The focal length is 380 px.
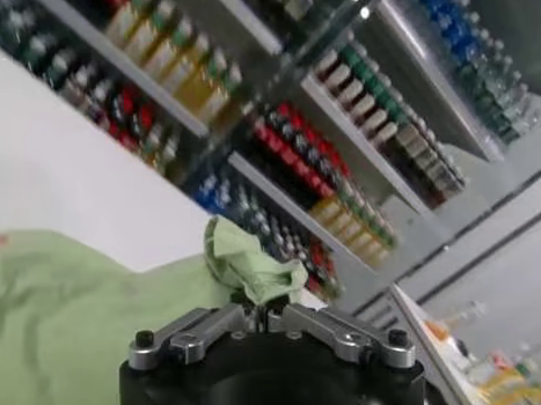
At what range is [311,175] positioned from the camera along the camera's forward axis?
4.790 ft

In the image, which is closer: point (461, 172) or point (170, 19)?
point (170, 19)

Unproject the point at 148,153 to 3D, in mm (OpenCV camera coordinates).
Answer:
(-424, -171, 1295)

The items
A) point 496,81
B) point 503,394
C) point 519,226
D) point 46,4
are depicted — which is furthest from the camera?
point 519,226

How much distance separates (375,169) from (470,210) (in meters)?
0.45

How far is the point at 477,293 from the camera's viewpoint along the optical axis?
2794 mm

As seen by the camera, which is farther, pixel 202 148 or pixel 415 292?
pixel 415 292

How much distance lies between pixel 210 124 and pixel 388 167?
690 millimetres

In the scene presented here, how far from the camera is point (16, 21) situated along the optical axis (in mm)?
1035

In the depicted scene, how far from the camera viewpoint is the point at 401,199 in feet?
6.30

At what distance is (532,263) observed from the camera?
2719 millimetres

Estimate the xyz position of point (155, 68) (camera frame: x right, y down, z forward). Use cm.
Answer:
(-36.2, -42.0, 117.4)

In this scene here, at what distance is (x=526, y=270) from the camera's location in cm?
274.2

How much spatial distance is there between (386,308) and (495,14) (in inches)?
46.73

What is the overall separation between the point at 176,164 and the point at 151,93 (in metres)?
0.26

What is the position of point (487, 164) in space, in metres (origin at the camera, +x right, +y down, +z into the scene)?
(0.918, -0.160, 1.714)

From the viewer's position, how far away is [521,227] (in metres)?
2.53

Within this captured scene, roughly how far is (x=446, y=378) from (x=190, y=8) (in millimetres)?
1525

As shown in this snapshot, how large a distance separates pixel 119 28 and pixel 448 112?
1.27m

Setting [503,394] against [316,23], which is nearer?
[316,23]

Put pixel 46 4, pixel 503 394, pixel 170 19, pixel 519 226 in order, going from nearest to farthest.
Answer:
pixel 46 4 < pixel 170 19 < pixel 503 394 < pixel 519 226

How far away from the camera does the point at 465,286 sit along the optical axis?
108.02 inches

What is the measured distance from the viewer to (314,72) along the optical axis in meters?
1.31
